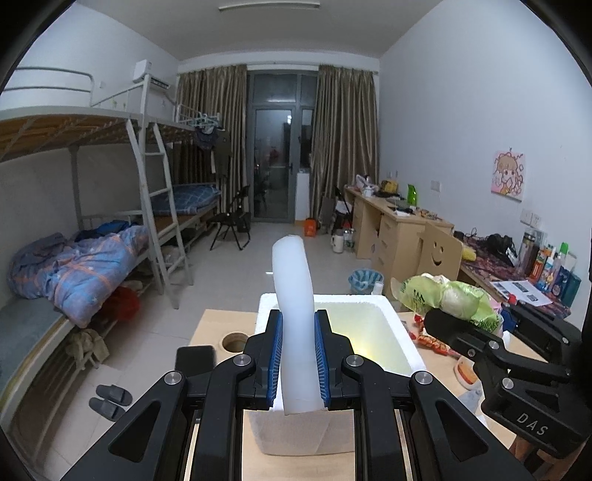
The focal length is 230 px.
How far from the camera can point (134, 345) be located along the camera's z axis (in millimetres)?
1166

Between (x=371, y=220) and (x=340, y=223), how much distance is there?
0.69 metres

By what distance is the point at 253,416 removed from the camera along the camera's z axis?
16.0cm

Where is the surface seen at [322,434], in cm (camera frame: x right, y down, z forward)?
(2.6, 18.0, 17.9)

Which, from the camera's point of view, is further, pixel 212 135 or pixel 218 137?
pixel 218 137

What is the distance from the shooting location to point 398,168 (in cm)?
257.1

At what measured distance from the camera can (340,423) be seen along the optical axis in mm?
168

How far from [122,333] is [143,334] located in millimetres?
190

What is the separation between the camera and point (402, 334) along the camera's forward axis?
23.9 cm

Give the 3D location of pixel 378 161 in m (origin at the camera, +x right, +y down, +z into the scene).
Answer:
(1.281, -1.518, 3.224)

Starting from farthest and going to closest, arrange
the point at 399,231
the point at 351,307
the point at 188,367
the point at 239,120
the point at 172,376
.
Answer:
the point at 239,120 → the point at 399,231 → the point at 188,367 → the point at 351,307 → the point at 172,376

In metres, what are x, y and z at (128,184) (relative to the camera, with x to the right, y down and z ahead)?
(-2.133, -0.919, 2.192)

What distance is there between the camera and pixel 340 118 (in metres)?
3.02

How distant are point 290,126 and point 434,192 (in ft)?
8.12

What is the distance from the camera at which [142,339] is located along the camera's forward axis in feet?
4.05

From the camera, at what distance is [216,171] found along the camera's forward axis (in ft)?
9.72

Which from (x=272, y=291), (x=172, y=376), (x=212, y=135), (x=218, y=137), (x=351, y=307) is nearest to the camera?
(x=172, y=376)

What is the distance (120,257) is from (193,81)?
3.40m

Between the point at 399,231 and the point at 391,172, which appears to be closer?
the point at 399,231

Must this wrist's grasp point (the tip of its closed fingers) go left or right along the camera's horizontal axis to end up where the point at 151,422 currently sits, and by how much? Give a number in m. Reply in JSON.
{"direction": "left", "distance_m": 0.047}

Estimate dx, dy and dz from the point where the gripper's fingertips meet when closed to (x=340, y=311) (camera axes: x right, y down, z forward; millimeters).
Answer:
(60, 40, 175)

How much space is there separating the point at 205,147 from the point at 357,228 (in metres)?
2.06

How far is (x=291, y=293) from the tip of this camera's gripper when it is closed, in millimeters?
14

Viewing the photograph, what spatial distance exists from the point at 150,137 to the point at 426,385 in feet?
9.80

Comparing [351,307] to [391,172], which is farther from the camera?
[391,172]

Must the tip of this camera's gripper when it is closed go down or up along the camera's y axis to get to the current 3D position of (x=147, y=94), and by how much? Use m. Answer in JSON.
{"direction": "up", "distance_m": 1.251}

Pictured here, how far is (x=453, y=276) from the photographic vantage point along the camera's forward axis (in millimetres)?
856
